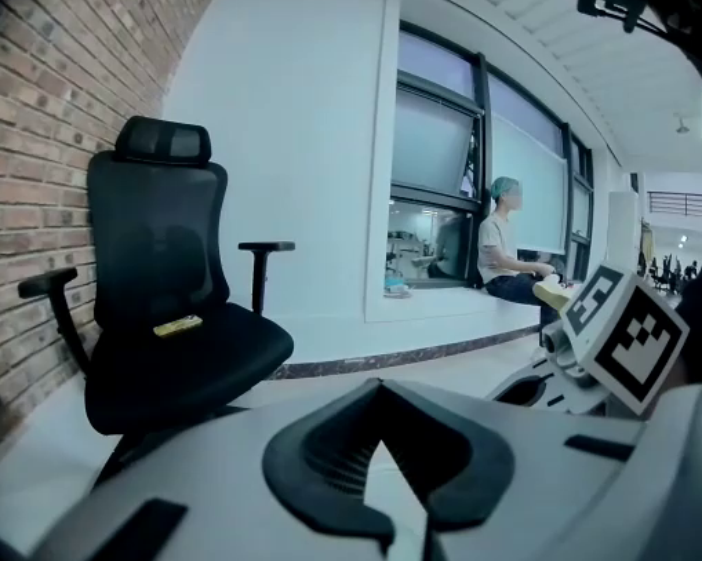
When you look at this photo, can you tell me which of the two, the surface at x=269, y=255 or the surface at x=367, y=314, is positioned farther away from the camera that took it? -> The surface at x=367, y=314.
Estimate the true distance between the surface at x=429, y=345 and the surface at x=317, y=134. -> 1274 millimeters.
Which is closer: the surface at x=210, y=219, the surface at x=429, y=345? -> The surface at x=210, y=219.
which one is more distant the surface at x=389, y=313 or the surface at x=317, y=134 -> The surface at x=389, y=313.
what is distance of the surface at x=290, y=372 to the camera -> 1011 millimeters.
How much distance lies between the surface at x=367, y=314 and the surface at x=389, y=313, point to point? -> 124 millimeters.
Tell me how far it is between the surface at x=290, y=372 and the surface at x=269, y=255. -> 592 millimeters.
